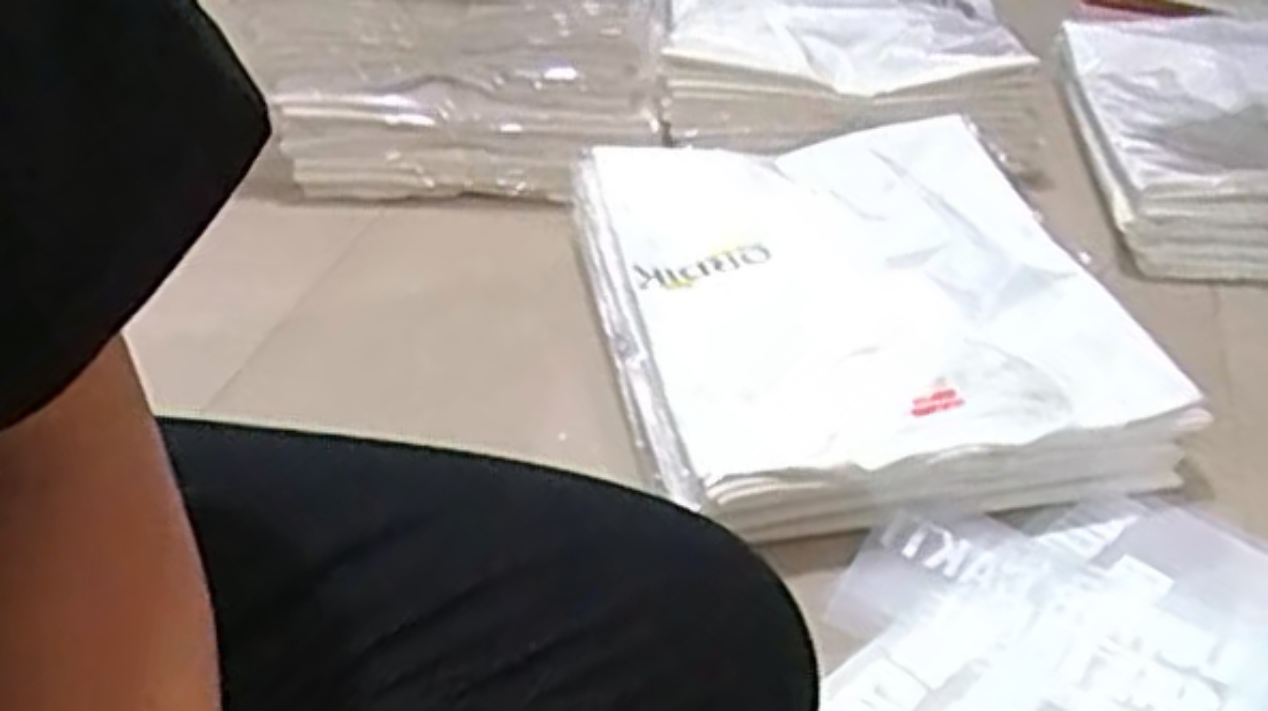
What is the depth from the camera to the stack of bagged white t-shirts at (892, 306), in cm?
83.2
